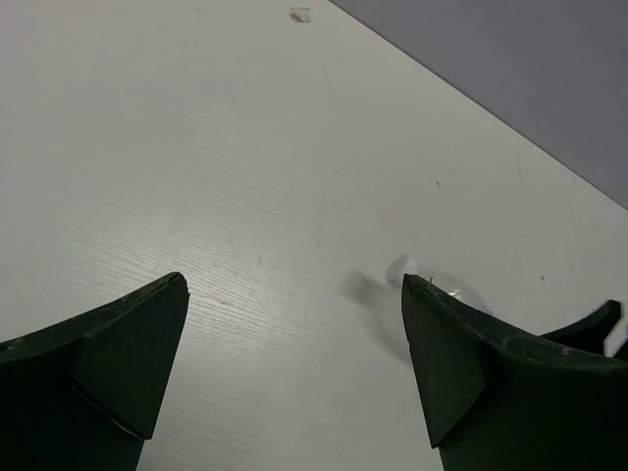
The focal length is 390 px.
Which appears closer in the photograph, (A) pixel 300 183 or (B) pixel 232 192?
(B) pixel 232 192

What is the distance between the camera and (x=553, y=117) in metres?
0.55

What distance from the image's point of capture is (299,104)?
42.4cm

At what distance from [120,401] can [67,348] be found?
2.8 centimetres

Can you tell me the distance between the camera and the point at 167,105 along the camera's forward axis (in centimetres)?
35.9

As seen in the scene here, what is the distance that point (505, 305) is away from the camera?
18.93 inches

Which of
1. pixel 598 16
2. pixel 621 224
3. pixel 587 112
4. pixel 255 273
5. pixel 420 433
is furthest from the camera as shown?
pixel 621 224

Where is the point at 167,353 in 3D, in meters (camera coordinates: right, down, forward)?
(-0.047, 0.038, 0.128)

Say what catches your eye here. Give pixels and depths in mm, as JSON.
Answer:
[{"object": "back wall", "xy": [530, 69], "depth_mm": 492}]

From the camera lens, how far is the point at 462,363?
0.09m

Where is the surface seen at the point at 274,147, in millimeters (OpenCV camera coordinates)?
(-33, -94, 396)

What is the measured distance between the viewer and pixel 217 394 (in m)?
0.31

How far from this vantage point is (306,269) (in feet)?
1.24

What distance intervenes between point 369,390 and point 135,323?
1.029 feet

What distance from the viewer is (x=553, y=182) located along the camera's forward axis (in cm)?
59.3

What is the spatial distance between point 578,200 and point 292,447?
581 mm

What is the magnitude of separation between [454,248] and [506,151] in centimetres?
20.3

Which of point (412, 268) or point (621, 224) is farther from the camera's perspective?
point (621, 224)
